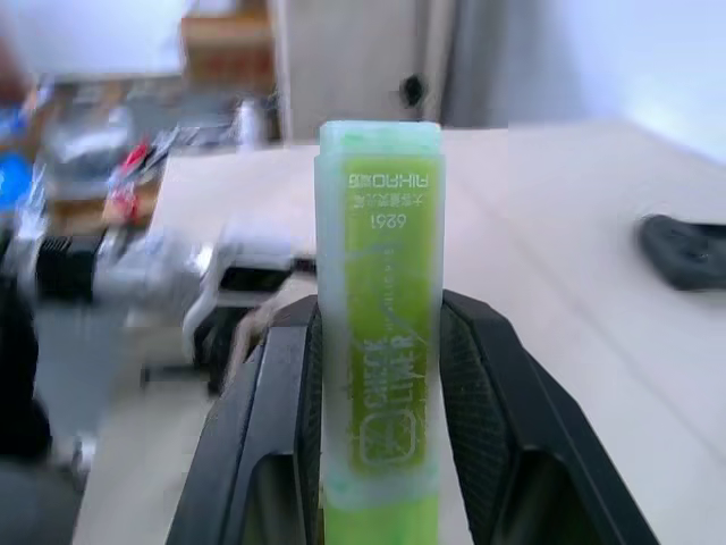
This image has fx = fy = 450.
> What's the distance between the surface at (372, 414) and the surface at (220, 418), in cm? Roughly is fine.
Approx. 4 cm.
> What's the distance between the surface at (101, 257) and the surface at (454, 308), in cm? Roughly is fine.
Approx. 31 cm.
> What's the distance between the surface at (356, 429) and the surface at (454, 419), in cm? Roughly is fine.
Approx. 2 cm.
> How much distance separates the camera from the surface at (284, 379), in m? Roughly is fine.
Approx. 0.07 m.
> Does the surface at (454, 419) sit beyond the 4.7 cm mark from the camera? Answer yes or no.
Yes.
